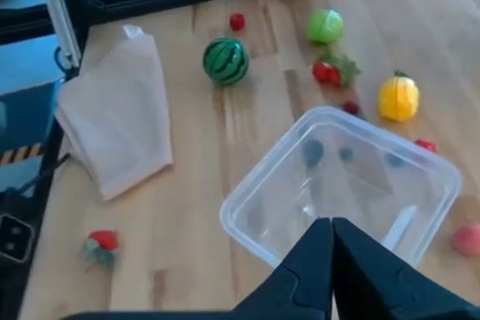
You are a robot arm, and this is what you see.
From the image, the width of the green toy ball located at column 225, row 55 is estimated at 0.061 m.
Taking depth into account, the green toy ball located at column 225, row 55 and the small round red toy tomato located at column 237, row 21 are 0.133 m apart.
